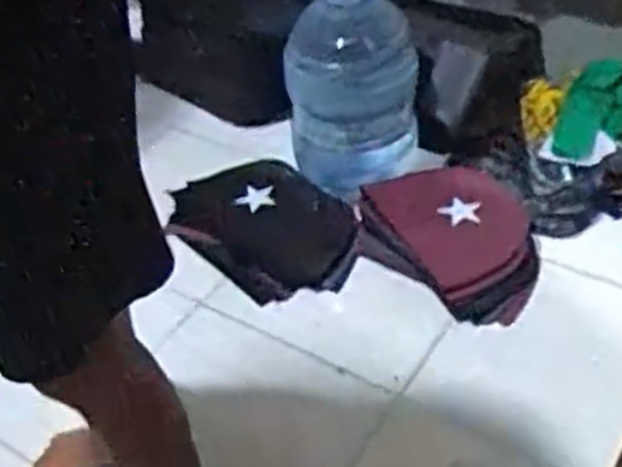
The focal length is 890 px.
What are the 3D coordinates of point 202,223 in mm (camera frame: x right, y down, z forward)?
(-200, -19, 1634)

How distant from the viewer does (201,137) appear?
1.782m

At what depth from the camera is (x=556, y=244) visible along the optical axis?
1.586 meters

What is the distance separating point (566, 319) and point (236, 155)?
0.692 metres

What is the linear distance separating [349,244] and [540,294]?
33.3cm

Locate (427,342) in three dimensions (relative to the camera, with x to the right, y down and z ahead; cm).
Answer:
(18.6, 17.4, 143.0)

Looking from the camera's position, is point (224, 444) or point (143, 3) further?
point (143, 3)

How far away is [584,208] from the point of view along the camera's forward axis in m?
1.585

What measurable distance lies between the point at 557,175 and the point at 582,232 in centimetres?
11.0

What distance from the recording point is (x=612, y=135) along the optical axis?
1.551m

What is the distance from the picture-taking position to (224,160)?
174.0cm

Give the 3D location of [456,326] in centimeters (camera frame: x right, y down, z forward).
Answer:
(23.4, 15.0, 144.4)

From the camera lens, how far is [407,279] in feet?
4.968

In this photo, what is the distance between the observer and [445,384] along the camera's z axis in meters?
1.393

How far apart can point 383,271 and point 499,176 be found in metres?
0.268

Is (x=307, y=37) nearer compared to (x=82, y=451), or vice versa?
(x=82, y=451)

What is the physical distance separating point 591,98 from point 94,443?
39.66 inches

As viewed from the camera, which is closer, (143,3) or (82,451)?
(82,451)

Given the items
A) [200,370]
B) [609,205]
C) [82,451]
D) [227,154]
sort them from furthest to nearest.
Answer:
[227,154] → [609,205] → [200,370] → [82,451]

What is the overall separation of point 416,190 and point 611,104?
36.1 centimetres

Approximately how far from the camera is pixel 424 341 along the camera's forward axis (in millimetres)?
1433

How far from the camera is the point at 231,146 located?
176.5 cm

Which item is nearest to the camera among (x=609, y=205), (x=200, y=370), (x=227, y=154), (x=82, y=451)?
(x=82, y=451)
